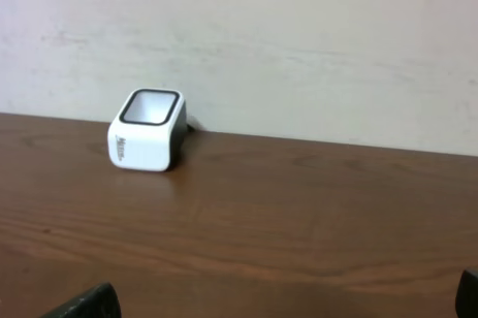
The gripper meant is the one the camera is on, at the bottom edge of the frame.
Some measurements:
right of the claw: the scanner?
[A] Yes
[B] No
[B]
